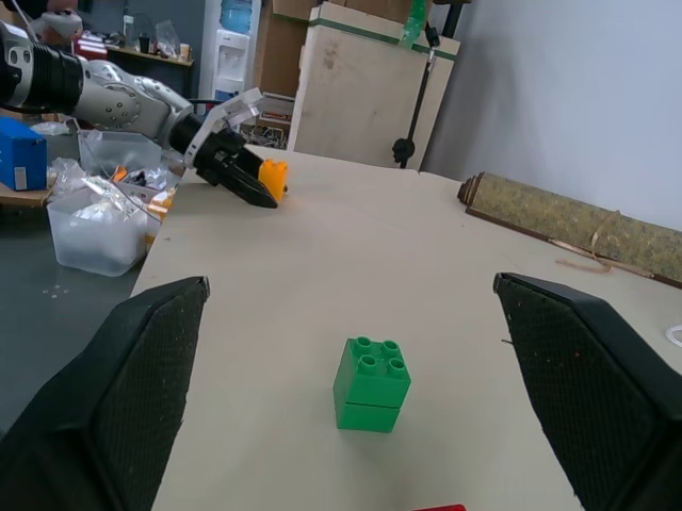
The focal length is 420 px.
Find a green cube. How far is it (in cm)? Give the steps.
Pixel: (373, 377)
Endpoints: (339, 368), (410, 377)
Apparent size = sqrt((410 - 339)^2 + (377 - 368)^2) = 72 px
Physical size: about 4.0 cm
Distance = focal length * physical size / apparent size = 420 * 4.0 / 72 = 23.3 cm
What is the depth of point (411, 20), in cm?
113.9
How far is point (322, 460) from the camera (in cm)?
20.6
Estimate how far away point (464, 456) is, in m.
0.226
